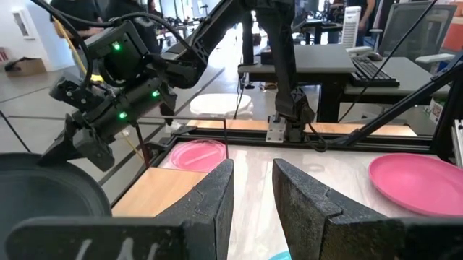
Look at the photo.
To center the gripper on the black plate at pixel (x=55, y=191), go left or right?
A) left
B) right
A
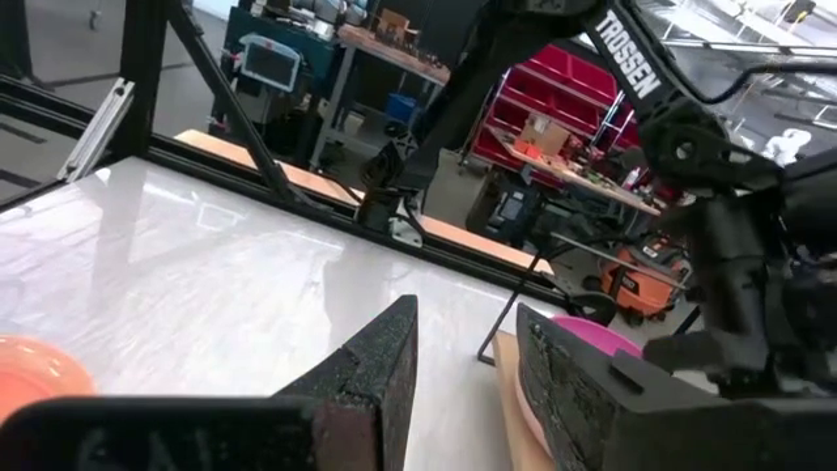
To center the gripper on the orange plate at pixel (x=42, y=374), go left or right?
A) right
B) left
B
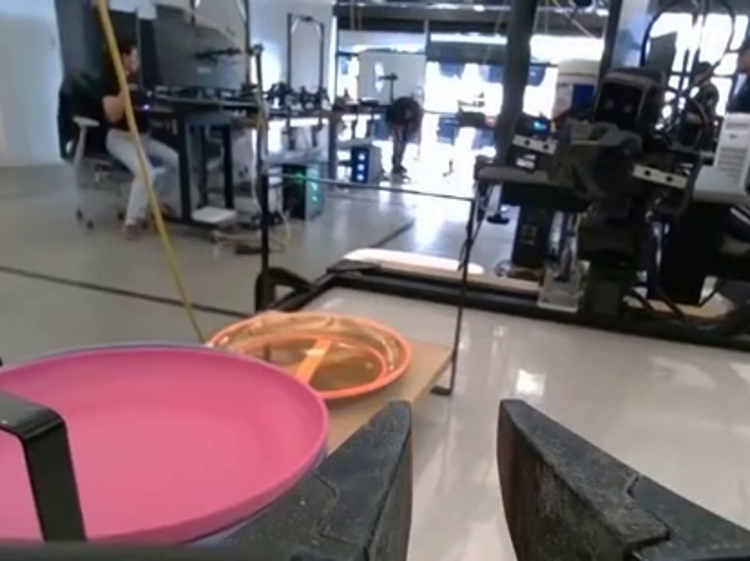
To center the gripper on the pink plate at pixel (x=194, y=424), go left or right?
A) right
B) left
B
